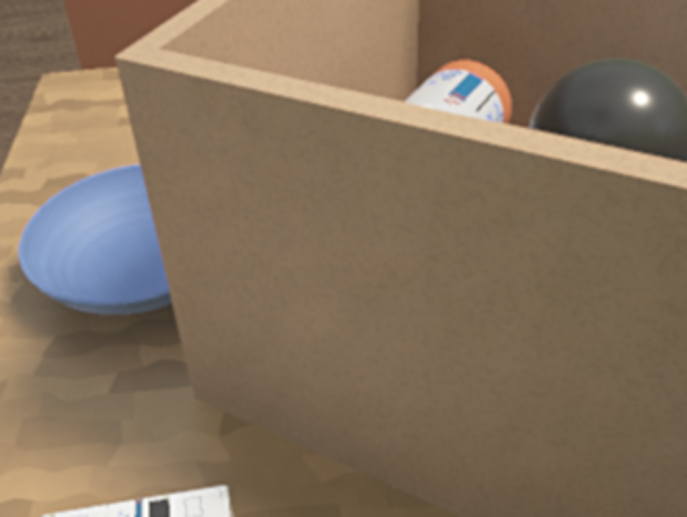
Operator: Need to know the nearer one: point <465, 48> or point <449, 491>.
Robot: point <449, 491>
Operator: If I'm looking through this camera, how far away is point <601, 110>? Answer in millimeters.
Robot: 321
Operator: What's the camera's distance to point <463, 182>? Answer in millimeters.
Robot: 285
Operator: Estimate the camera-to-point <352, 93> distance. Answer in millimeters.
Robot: 298
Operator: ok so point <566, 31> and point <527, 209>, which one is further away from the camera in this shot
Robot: point <566, 31>
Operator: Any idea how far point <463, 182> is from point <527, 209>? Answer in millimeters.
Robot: 23
